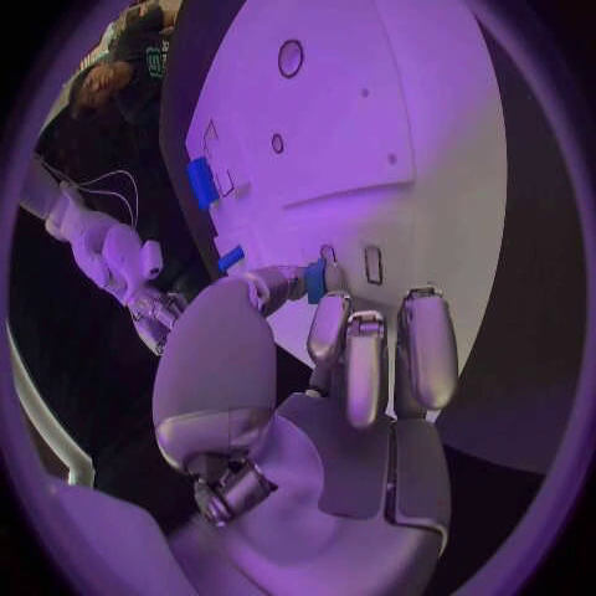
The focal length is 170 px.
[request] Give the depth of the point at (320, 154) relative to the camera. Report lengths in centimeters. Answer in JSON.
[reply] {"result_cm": 9.3}
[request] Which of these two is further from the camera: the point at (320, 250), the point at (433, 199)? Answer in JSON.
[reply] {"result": "point at (320, 250)"}
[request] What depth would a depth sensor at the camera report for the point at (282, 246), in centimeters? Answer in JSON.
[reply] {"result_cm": 17.3}
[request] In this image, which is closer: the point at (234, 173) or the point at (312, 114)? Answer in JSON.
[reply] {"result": "point at (312, 114)"}
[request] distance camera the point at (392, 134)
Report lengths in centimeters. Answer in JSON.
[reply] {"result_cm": 6.1}
